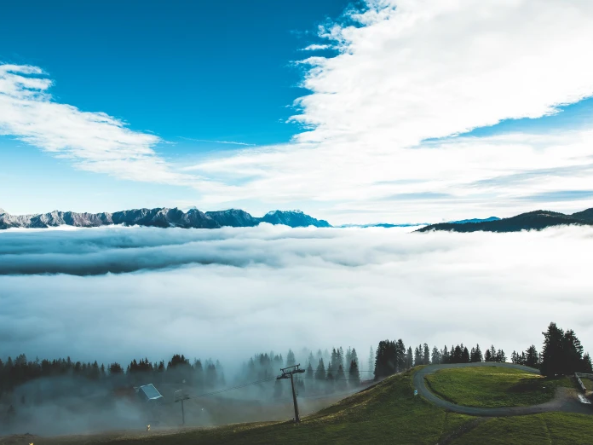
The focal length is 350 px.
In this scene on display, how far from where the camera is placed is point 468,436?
4932 centimetres

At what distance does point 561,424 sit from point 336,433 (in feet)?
109

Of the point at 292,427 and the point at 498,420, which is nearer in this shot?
the point at 498,420

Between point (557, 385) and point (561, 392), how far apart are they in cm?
371

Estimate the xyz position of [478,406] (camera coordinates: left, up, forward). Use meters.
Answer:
(-32.47, -32.45, 61.42)

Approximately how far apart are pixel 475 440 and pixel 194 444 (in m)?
46.7

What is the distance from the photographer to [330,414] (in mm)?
74967

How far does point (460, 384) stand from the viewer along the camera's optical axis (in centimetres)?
7600

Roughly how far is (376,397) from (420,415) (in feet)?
63.7

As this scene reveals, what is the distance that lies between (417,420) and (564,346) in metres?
42.7

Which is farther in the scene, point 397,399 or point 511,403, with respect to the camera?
point 397,399

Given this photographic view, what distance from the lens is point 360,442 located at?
173 ft

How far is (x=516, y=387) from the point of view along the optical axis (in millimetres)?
68559

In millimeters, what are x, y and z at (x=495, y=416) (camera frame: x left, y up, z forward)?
(-32343, -31218, 55920)

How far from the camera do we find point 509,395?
64619mm

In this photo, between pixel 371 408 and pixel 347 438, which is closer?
pixel 347 438

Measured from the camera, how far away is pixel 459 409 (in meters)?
61.3

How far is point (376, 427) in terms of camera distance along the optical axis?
5882 cm

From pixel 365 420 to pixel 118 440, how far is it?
53.6m

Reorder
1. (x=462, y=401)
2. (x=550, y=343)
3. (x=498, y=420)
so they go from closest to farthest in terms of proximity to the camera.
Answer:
1. (x=498, y=420)
2. (x=462, y=401)
3. (x=550, y=343)

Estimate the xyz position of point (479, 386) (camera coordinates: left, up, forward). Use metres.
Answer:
(-39.22, -34.82, 73.83)

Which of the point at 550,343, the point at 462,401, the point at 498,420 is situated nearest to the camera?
the point at 498,420

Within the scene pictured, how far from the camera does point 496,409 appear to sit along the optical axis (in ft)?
193
